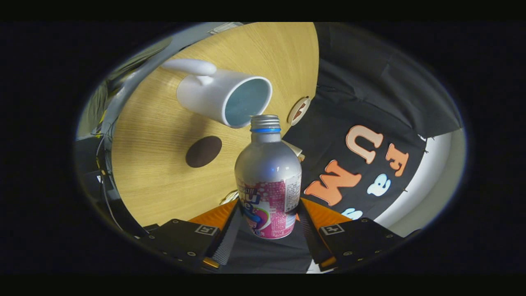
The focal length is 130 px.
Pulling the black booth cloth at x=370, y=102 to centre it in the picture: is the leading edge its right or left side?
left
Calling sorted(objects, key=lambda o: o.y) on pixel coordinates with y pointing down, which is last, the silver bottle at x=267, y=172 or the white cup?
the silver bottle
